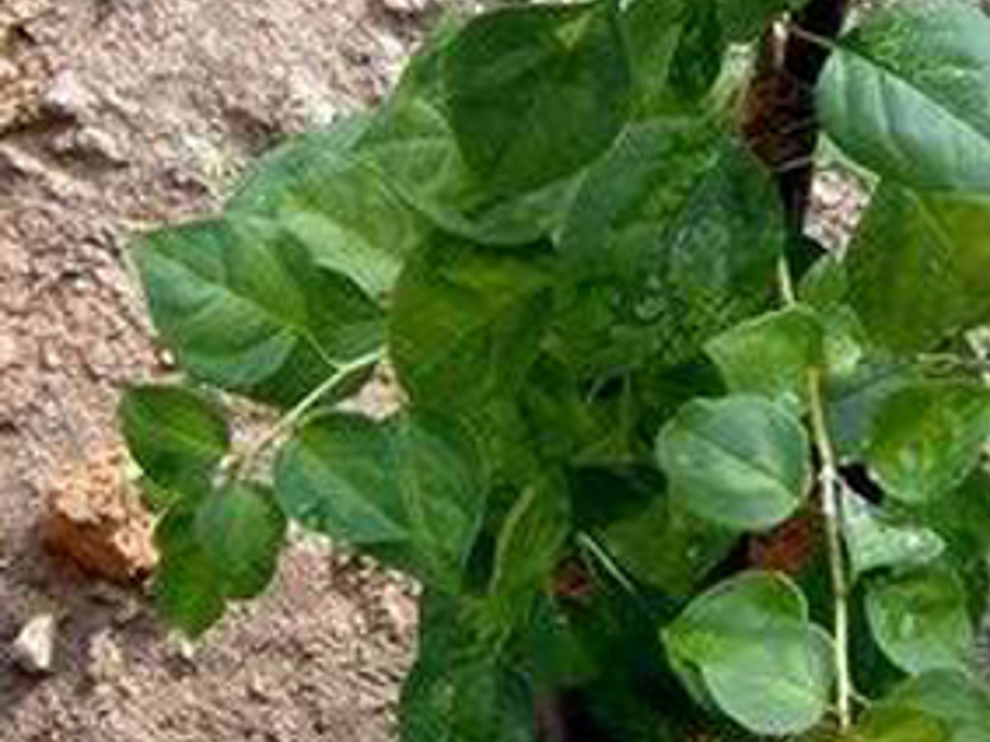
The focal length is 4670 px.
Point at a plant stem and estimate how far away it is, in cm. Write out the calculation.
Position in the image: (827, 519)
Edge pixels: (785, 260), (848, 729)
Size in pixels = sqrt((848 - 785)^2 + (729 - 260)^2) = 473 px
Physical size ≈ 13.1 cm
Distance from the camera = focal length * physical size / size in pixels = 4670 * 13.1 / 473 = 129.3 cm
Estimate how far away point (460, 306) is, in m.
1.321
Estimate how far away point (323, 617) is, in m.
1.649
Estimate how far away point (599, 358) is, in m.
1.335
